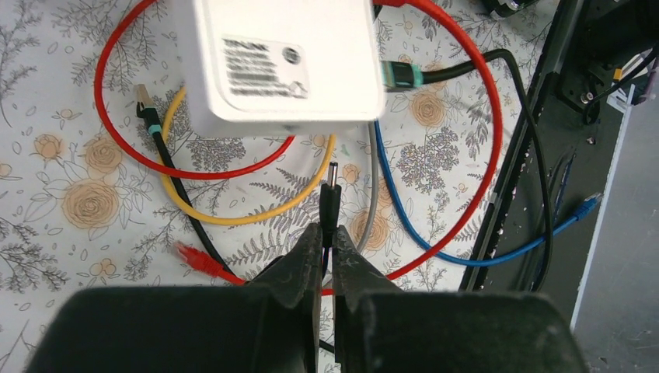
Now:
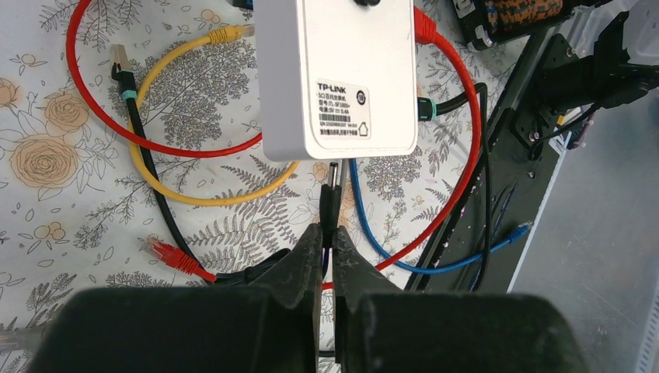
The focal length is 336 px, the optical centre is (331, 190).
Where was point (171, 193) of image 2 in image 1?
[205, 216]
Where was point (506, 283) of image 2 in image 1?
[580, 266]
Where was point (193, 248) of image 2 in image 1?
[233, 268]
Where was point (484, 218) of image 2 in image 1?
[541, 197]
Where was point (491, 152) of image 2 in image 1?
[538, 124]
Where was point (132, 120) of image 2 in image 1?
[160, 153]
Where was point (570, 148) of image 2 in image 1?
[635, 103]
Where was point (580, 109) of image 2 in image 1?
[641, 57]
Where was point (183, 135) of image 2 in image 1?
[209, 159]
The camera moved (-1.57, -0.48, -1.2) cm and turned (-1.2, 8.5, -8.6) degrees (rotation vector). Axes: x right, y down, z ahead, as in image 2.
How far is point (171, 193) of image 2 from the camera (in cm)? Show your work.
Same point in image 1: (205, 216)
Lens distortion: small
Corrected for the turn = (205, 216) rotated by (1.2, -8.5, 8.6) degrees = (142, 186)
Shift in x = 142 - 171 = -29 px
Pixels from centre = 142 - 331 = -189 px
Depth = (focal length * move right - pixels from centre * move ahead) / shift = (336 * (-1.57) - (-189) * (-1.2)) / (-29) = (-527.52 - 226.8) / (-29) = -754.32 / (-29) = 26.0 cm
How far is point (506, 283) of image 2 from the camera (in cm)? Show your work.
Same point in image 1: (580, 266)
Lens distortion: small
Corrected for the turn = (580, 266) rotated by (1.2, -8.5, 8.6) degrees = (497, 282)
Shift in x = 497 - 506 = -9 px, too small to triangulate
Depth by eye ≈ 43.7 cm
